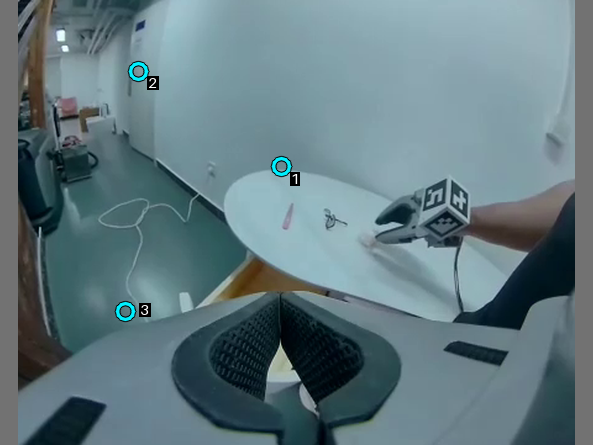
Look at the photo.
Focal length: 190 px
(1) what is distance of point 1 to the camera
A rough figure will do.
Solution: around 40 inches
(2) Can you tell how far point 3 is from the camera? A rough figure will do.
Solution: around 28 inches
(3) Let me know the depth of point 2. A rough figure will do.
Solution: around 56 inches
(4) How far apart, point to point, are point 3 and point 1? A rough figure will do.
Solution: around 46 inches
